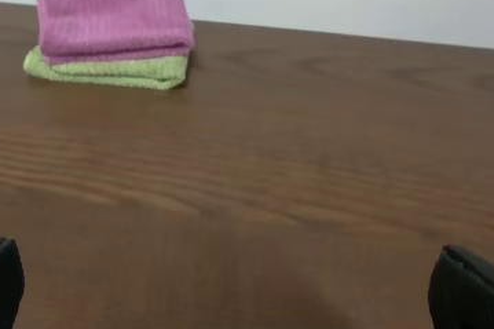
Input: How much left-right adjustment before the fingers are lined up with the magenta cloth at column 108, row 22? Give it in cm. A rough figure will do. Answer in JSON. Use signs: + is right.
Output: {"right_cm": -12}
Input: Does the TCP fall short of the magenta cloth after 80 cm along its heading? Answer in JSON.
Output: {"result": false}
